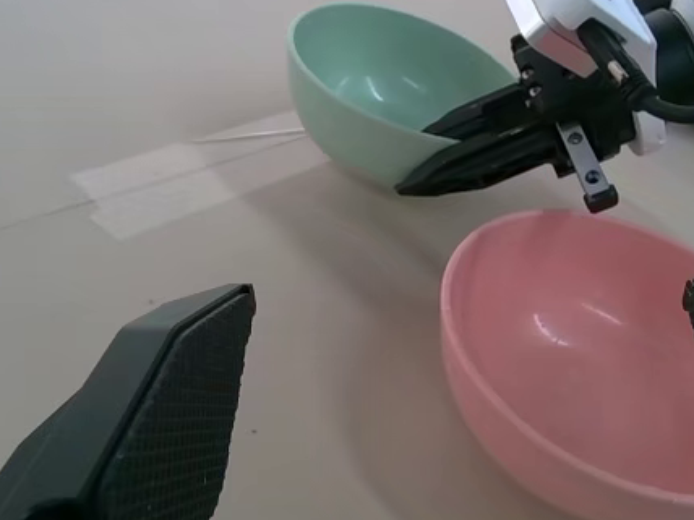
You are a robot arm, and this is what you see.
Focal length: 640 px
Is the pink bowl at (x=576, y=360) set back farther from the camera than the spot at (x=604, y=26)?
Yes.
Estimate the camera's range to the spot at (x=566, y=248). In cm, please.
28.0
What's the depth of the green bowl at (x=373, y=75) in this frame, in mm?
388
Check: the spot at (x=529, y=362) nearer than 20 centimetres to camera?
No.
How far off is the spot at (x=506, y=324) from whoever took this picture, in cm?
27.3
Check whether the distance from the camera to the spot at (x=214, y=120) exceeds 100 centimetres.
No.
